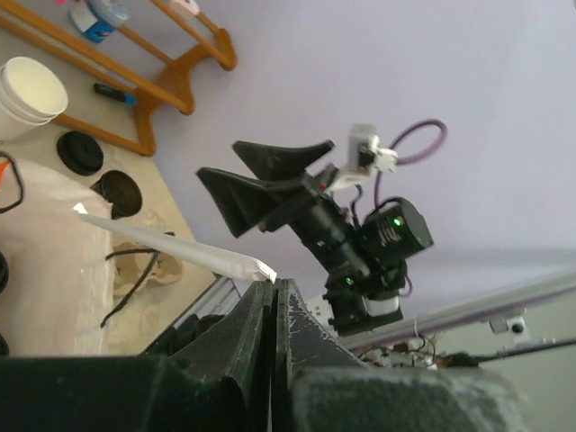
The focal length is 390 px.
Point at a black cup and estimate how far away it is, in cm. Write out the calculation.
Location: (116, 186)
Endpoints: (104, 173), (133, 214)
Span in the image = sqrt((133 - 104)^2 + (214 - 173)^2) = 50 px
Physical span ≈ 8.6 cm
Distance from the camera = focal length * physical span / span in the image = 390 * 8.6 / 50 = 67.1 cm
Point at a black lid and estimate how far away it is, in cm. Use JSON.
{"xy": [78, 148], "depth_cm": 73.0}
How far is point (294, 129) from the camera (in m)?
0.890
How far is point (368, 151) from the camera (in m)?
0.372
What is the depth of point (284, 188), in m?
0.365
